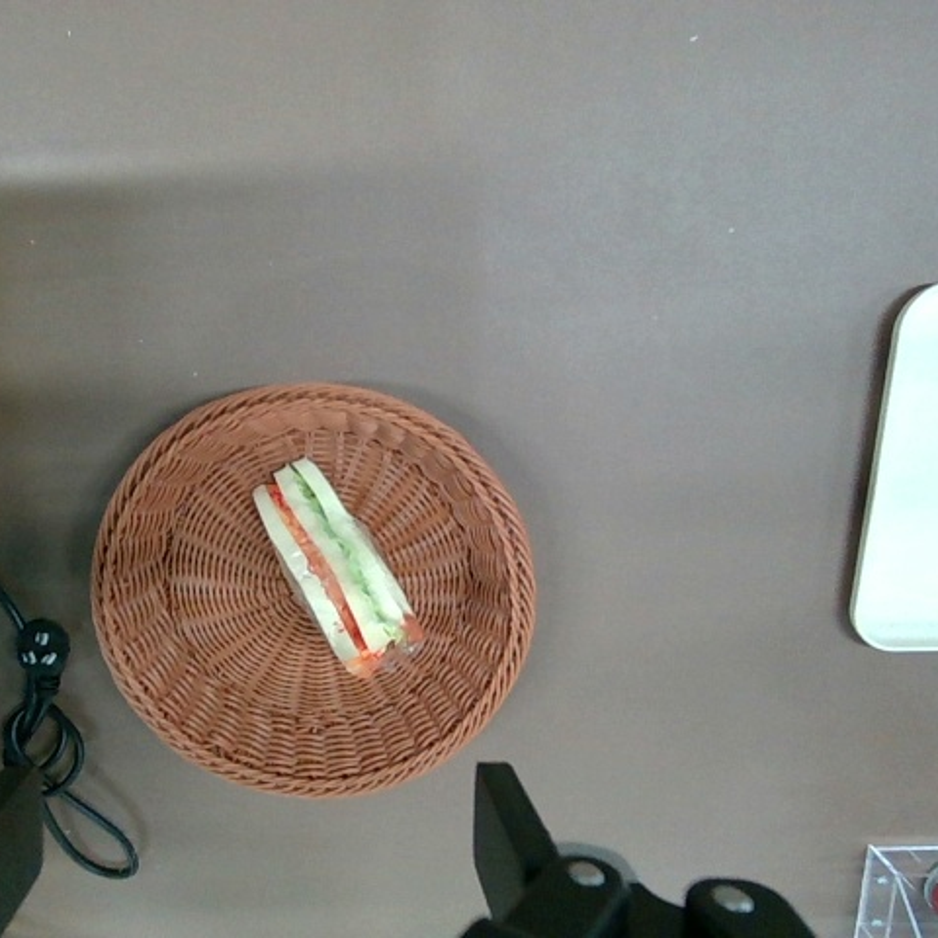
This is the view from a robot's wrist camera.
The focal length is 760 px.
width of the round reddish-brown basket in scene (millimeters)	290
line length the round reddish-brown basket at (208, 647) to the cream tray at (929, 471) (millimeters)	526
